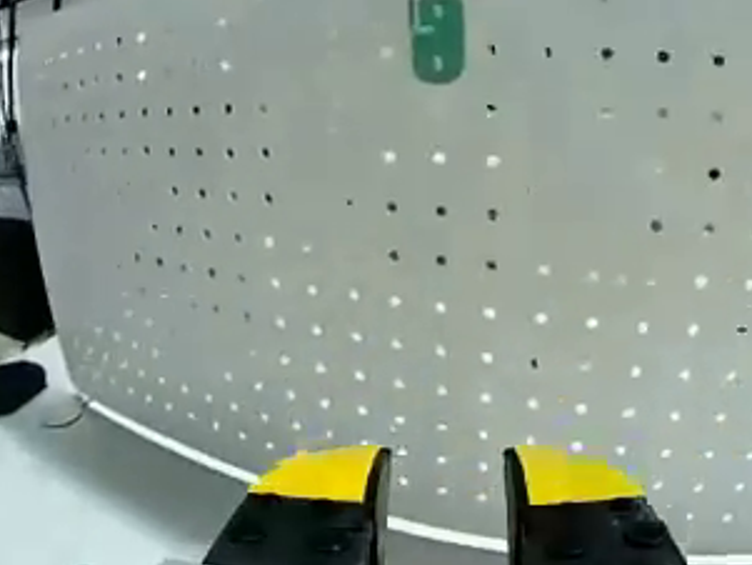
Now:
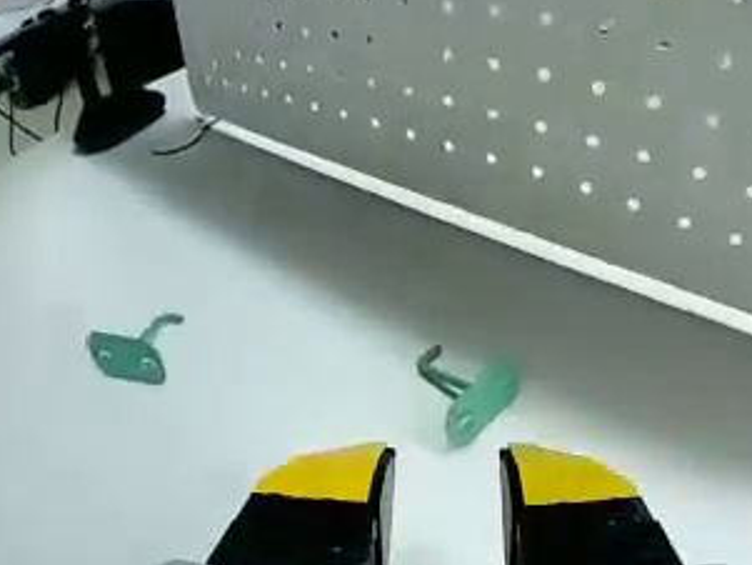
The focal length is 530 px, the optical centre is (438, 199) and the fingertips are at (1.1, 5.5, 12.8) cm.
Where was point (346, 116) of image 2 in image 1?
[211, 400]
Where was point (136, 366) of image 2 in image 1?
out of view
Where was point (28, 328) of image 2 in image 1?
out of view
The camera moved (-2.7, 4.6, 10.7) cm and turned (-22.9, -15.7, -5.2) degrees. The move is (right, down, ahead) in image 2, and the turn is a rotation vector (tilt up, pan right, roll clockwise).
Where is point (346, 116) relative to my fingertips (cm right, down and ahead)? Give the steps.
In image 1: (211, 400)
Lens distortion: too large to triangulate
Estimated depth ≈ 31.8 cm
Right of the camera ≈ -5.7 cm
Down from the camera ≈ -5.1 cm
From the fingertips = (right, down, depth) - fingertips = (-5.7, -5.1, 31.8) - (1.1, 5.5, 12.8) = (-6.8, -10.6, 19.0) cm
Would closing now pinch that exact spot? no
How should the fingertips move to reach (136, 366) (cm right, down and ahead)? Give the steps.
In image 1: out of view, so can't triangulate
Estimated depth ≈ 20.5 cm
Right of the camera ≈ -13.8 cm
Down from the camera ≈ 7.6 cm
From the fingertips = (right, down, depth) - fingertips = (-13.8, 7.6, 20.5) - (1.1, 5.5, 12.8) = (-14.9, 2.1, 7.7) cm
Would closing now pinch that exact spot? no
